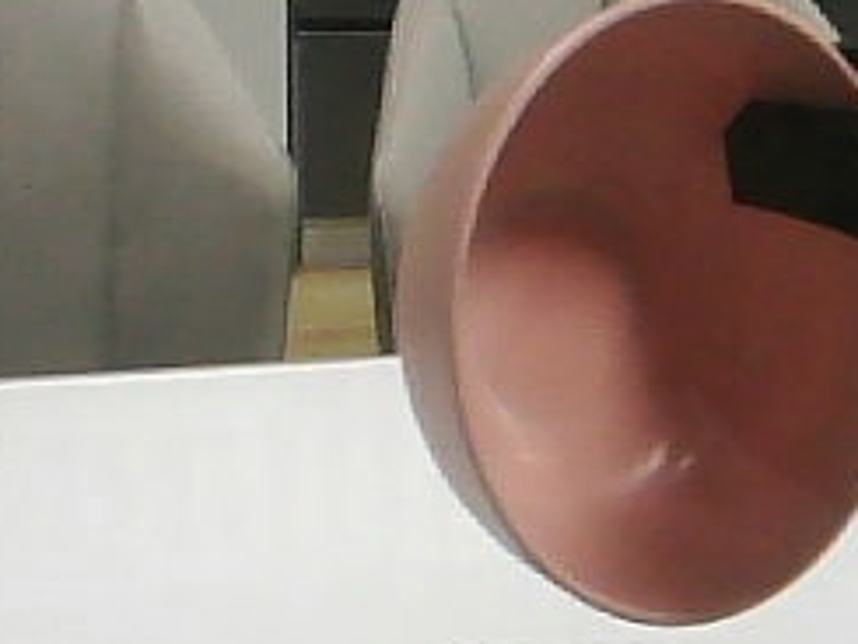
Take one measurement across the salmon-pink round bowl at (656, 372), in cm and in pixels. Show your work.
Actual span ≈ 12.7 cm
Edge pixels: (582, 25), (737, 611)
Apparent span = √((737 − 582)² + (611 − 25)²) = 606 px
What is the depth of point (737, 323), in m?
0.409
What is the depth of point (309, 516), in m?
0.767
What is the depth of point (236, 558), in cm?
73.0
